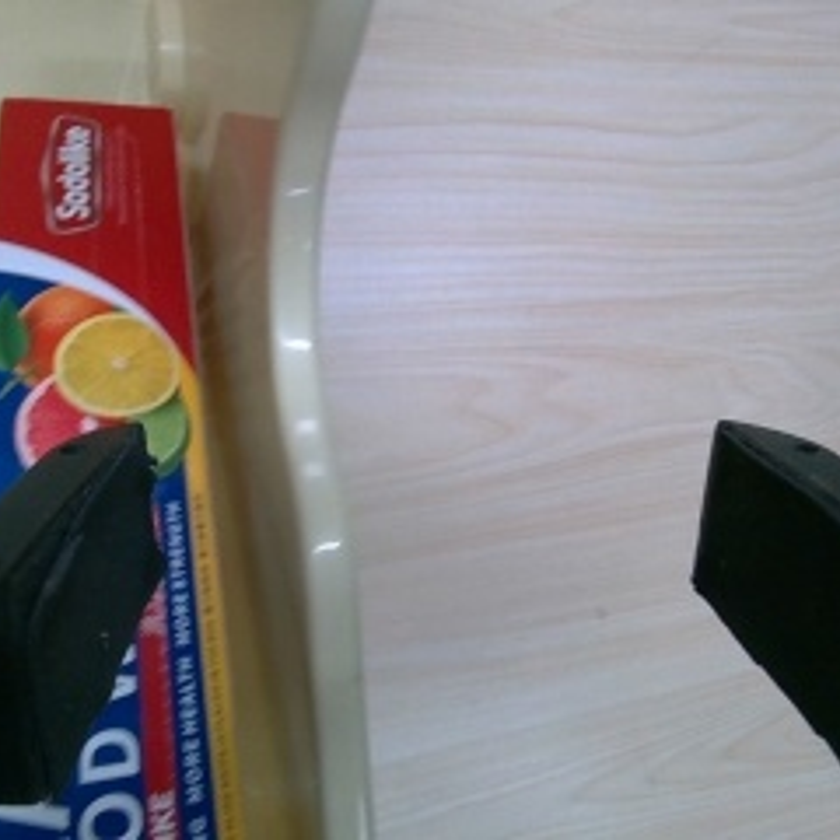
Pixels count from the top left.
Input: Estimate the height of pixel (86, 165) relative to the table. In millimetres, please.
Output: ~82mm
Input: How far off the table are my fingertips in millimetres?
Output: ~184mm
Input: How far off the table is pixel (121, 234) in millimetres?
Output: ~92mm
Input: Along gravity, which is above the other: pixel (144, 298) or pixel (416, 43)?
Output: pixel (144, 298)
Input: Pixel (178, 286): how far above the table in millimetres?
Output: ~99mm
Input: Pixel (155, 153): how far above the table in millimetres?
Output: ~82mm
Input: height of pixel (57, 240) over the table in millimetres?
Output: ~91mm
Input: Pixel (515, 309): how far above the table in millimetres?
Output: ~0mm
